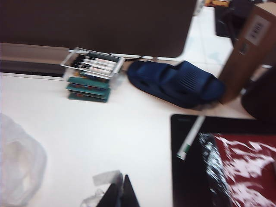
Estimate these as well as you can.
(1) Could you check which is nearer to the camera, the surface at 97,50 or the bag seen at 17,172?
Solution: bag seen at 17,172
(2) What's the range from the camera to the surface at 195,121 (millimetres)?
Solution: 583
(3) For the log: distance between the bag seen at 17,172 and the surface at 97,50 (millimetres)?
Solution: 480
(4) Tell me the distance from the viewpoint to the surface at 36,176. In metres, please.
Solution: 0.472
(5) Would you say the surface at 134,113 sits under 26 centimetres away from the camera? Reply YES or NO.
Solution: NO
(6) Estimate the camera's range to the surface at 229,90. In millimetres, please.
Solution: 594
